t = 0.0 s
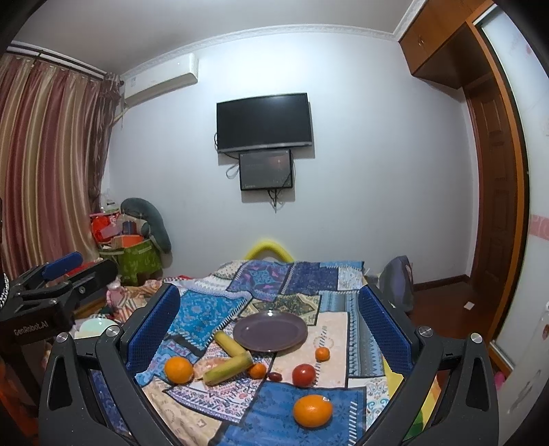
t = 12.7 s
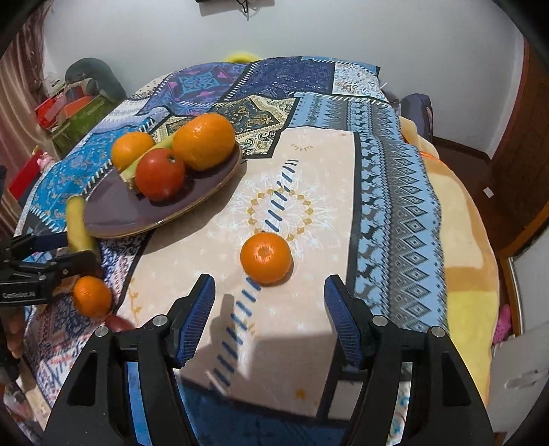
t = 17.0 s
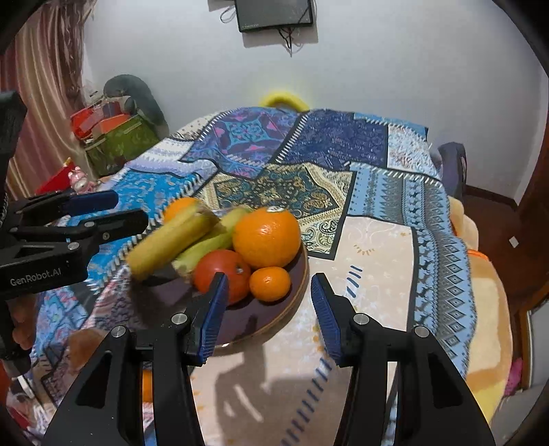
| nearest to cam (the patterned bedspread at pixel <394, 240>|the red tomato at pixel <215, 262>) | The red tomato |
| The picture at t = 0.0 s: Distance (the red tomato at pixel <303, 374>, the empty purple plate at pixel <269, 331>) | 0.20 m |
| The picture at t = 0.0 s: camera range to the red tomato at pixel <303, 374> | 0.33 m |
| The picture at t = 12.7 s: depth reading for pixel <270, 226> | 0.17 m |
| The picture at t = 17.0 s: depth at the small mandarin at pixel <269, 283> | 0.17 m |
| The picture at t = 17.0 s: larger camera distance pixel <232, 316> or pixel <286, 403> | Pixel <232, 316> |
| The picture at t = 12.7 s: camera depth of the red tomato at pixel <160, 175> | 0.16 m |
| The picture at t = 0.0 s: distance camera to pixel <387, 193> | 1.48 m |
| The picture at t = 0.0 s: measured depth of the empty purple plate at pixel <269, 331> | 0.52 m |
